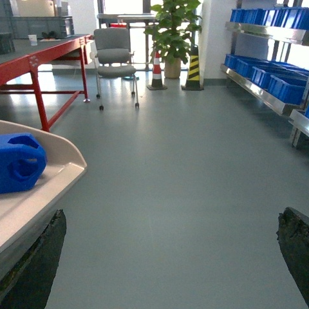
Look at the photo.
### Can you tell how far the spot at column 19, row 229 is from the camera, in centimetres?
About 20.3 cm

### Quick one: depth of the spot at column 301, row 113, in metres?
About 2.102 m

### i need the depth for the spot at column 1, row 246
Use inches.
About 7.5 in

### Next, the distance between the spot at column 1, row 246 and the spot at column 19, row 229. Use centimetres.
About 1.8 cm

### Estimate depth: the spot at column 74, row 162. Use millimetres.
About 289 mm

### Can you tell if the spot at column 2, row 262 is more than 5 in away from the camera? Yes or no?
No

